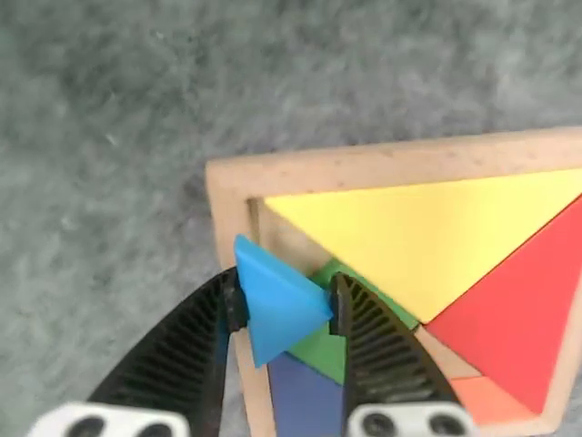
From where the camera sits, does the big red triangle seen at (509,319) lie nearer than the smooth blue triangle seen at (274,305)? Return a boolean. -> false
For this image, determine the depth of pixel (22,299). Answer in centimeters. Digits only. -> 13
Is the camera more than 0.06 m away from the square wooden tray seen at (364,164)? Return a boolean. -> true
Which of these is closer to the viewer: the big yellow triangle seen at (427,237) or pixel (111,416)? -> pixel (111,416)
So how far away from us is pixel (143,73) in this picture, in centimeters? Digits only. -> 11
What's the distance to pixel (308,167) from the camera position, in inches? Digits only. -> 4
